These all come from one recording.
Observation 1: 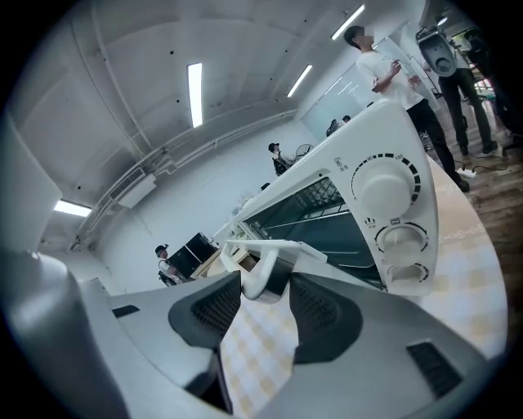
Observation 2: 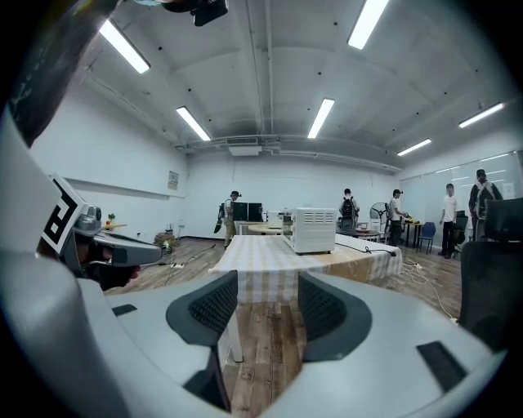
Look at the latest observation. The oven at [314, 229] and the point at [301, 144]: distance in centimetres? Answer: 419 centimeters.
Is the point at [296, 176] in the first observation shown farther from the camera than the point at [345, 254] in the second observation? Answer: No.
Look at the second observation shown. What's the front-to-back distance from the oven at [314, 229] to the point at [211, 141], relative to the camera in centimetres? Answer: 296 centimeters.
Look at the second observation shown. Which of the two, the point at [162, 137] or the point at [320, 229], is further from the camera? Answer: The point at [162, 137].
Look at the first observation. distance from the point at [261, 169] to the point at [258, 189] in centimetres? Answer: 73 centimeters.
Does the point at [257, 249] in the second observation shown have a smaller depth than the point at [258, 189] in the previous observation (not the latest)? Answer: Yes.
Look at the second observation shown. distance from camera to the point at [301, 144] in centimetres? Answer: 398 centimeters.
